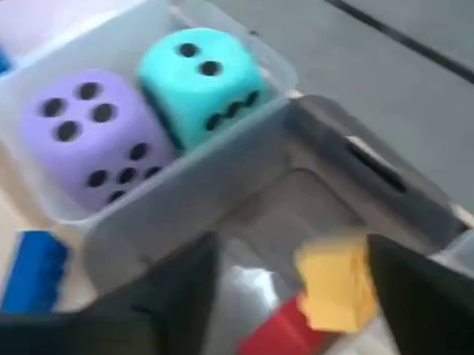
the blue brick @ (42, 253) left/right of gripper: Left.
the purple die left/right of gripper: Left.
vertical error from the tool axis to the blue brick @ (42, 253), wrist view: Down 0.07 metres.
